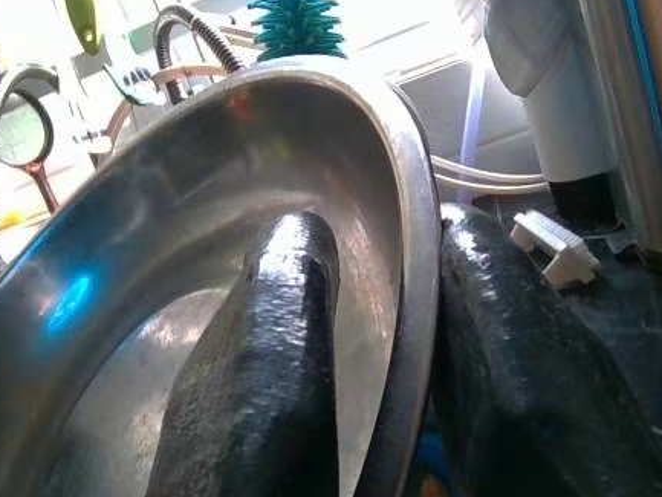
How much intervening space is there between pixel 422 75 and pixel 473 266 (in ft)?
1.500

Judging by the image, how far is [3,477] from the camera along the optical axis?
0.638 feet

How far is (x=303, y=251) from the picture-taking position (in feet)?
0.263

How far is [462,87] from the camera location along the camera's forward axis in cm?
50.4

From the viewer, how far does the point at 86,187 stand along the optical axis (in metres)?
0.219

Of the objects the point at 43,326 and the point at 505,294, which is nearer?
the point at 505,294

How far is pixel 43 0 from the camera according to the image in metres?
0.537

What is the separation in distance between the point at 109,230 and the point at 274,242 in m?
0.156

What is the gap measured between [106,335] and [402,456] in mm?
170

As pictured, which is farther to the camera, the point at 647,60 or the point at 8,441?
the point at 647,60

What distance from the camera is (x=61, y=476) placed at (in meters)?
0.188

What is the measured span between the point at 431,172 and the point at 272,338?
0.046 m

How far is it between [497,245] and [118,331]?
0.551 feet

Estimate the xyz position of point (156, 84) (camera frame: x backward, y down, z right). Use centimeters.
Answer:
(-52.2, -14.0, -14.9)

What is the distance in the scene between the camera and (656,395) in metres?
0.226

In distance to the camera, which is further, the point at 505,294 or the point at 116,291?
the point at 116,291

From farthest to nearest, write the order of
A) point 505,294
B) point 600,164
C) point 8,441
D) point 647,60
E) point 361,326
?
1. point 600,164
2. point 647,60
3. point 8,441
4. point 361,326
5. point 505,294

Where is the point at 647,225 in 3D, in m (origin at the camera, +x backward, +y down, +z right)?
(-0.307, -0.012, 0.161)

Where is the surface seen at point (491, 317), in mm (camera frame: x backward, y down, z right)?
(-68, 8, 18)

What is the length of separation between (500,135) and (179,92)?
0.274 meters

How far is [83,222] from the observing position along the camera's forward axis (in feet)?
0.726

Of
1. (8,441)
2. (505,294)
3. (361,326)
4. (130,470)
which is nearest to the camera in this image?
(505,294)

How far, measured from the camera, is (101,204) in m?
0.218
